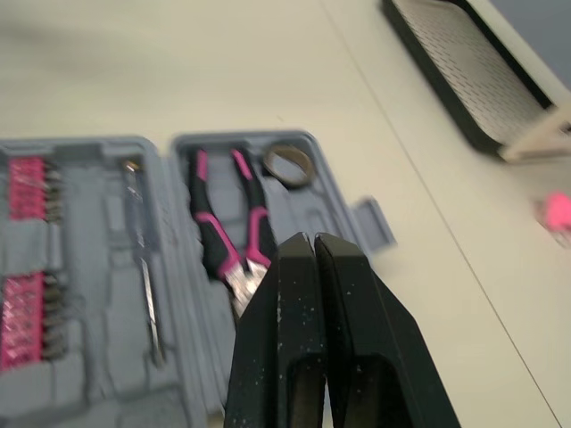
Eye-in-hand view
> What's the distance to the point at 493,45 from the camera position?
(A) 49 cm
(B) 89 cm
A
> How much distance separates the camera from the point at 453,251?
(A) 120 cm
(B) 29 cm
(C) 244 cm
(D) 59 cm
B
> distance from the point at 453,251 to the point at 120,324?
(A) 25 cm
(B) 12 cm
A
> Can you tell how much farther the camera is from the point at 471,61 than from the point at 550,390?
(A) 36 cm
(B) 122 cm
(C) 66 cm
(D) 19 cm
D
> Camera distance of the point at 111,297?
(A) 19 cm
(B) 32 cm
A
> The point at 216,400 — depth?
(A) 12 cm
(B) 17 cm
B
